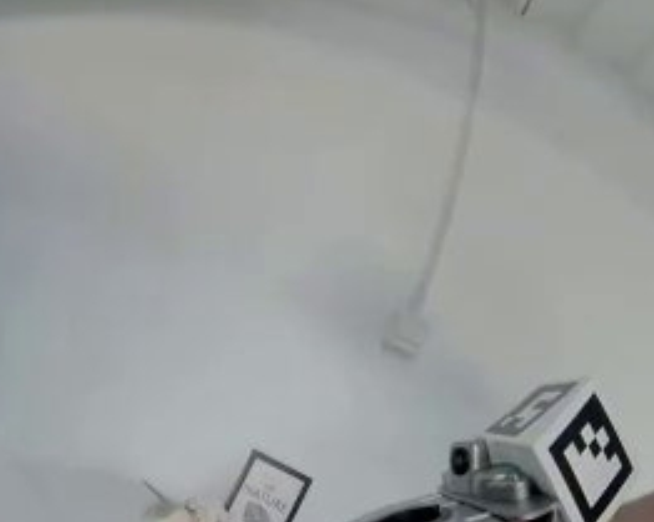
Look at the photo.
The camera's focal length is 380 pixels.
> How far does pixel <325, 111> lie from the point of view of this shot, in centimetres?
112.9 cm.
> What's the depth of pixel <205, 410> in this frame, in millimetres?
809 mm.
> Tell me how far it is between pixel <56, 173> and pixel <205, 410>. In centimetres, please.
83.1 cm.
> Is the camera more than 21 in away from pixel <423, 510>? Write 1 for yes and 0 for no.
0
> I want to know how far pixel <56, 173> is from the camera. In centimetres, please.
96.0 cm.
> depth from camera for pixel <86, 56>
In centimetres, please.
112.6 cm.
